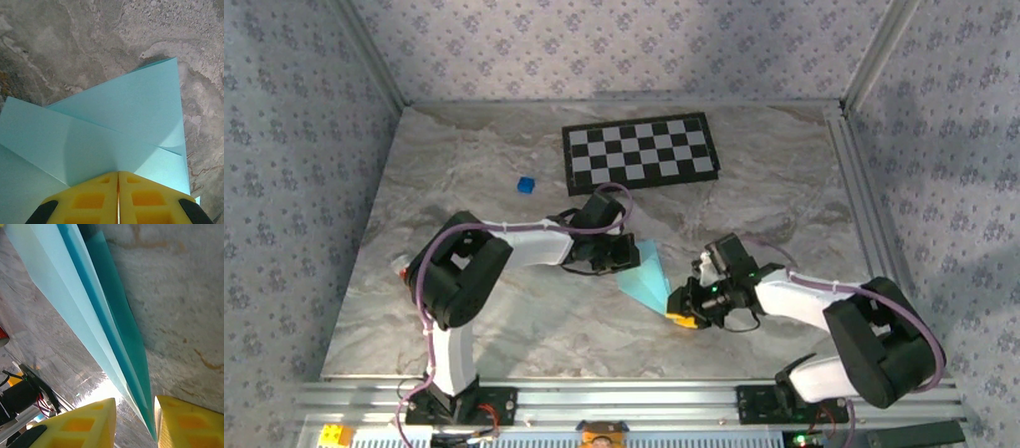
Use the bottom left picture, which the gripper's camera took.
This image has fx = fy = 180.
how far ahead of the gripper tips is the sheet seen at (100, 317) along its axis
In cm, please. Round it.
1 centimetre
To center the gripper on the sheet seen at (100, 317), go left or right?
Left
